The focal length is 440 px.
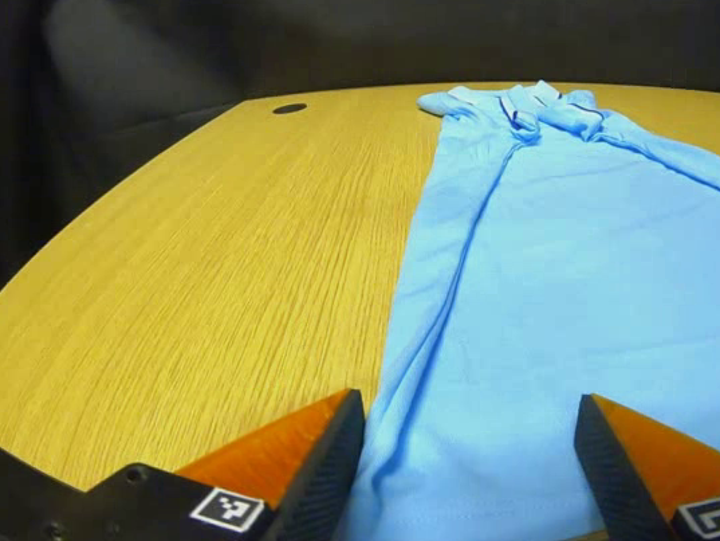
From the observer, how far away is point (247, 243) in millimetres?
284

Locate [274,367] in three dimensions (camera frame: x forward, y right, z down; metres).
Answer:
(0.189, -0.041, 0.049)

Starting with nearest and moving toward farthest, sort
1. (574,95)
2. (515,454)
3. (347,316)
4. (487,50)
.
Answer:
(515,454) → (347,316) → (574,95) → (487,50)

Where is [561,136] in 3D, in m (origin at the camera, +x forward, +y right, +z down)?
(0.370, 0.193, -0.152)

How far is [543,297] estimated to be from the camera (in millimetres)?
191

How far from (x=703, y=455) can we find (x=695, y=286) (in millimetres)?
132

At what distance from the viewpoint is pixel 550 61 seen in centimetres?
61.3

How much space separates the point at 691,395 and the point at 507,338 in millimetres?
84

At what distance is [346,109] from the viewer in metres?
0.577

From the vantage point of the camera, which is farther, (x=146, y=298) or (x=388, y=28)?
(x=388, y=28)

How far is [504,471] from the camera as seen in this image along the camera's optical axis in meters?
0.125

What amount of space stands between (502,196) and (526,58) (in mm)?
524

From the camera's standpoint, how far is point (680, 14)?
0.478 m

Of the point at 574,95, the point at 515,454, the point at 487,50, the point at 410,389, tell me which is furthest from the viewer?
the point at 487,50

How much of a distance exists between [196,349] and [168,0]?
75.7 centimetres

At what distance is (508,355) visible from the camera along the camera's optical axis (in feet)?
0.551

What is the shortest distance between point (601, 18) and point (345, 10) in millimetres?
450

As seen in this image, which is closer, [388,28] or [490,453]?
[490,453]

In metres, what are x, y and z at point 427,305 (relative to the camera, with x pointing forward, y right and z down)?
(0.199, 0.031, 0.019)

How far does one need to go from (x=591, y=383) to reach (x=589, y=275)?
0.251 ft

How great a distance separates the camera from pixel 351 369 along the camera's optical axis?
0.594ft

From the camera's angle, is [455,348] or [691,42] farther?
[691,42]

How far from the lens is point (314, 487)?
9.9 centimetres
